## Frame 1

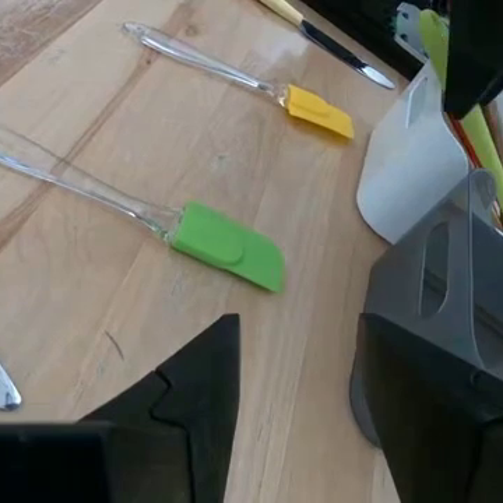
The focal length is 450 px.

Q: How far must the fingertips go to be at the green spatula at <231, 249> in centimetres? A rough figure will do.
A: 12 cm
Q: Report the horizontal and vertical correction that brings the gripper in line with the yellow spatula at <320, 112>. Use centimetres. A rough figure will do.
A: right: 4 cm, up: 4 cm
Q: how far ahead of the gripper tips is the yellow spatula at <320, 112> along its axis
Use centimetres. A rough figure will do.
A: 25 cm
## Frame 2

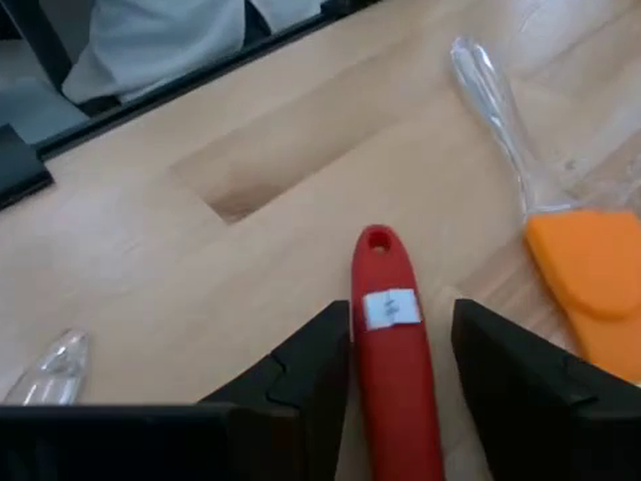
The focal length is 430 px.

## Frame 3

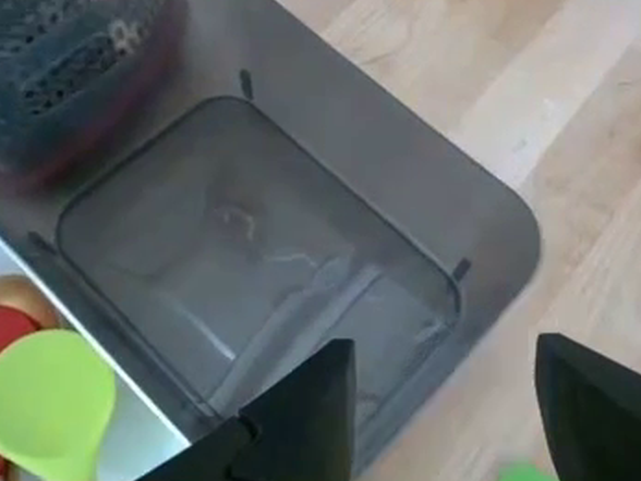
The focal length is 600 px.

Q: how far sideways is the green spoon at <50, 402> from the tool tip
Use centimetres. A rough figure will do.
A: left: 12 cm
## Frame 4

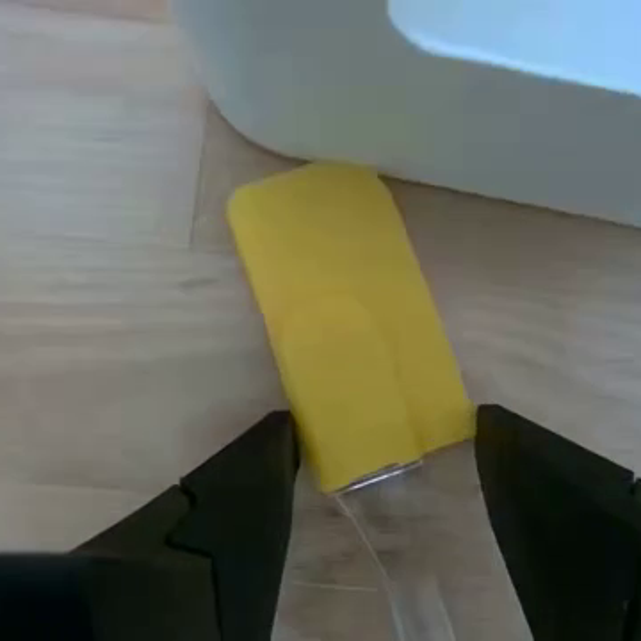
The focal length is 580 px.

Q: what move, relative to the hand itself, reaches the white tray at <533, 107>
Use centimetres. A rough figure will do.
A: right: 2 cm, up: 6 cm, back: 2 cm
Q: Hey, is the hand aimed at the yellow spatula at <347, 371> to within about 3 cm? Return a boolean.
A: true
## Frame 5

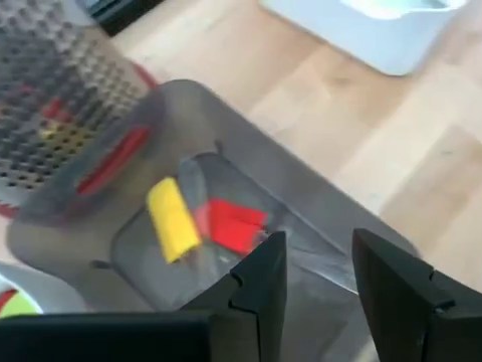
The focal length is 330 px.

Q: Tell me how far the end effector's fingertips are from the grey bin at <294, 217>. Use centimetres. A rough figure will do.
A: 14 cm
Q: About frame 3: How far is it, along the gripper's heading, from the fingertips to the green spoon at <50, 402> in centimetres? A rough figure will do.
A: 7 cm
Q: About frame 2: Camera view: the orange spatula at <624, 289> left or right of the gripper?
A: right
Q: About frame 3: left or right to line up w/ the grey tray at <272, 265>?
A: left
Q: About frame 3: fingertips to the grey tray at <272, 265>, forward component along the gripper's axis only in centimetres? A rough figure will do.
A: 16 cm
